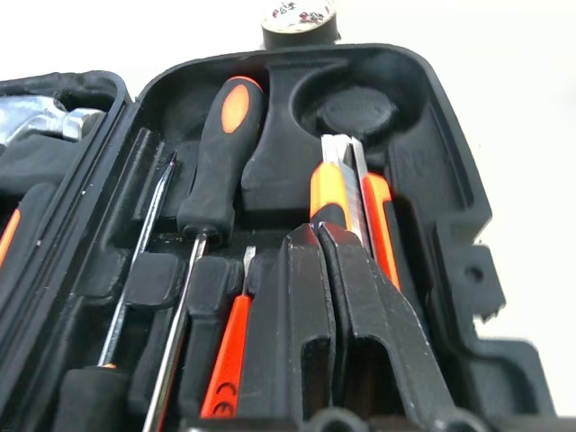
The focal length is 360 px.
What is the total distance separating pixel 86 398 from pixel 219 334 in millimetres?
40

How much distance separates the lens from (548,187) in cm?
13.8

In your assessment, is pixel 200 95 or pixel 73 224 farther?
pixel 200 95

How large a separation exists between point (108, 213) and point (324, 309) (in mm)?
111

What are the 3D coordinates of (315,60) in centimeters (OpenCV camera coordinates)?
(1.3, -7.6, 17.2)

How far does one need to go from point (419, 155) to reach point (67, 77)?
7.47 inches

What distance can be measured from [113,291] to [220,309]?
40 mm

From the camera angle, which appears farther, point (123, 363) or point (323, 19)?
point (323, 19)

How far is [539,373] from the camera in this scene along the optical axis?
0.277ft

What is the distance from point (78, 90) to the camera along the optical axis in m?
0.190

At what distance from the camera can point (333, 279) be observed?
0.223ft

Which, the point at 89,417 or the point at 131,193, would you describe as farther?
the point at 131,193

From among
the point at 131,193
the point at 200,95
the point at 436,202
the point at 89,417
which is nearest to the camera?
the point at 89,417

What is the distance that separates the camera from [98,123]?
6.46 inches

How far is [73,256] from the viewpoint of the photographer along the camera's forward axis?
0.406 feet

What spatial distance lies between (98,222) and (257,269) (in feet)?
0.220

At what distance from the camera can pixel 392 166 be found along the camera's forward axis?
0.134m

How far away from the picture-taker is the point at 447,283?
0.102m

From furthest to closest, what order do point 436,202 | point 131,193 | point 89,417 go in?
point 131,193
point 436,202
point 89,417

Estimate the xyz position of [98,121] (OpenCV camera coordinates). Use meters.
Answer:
(-0.089, -0.045, 0.165)

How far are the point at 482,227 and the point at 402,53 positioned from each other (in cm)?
9.0

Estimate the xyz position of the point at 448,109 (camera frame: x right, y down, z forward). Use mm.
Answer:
(63, -42, 139)

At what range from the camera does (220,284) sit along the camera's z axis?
0.375 ft
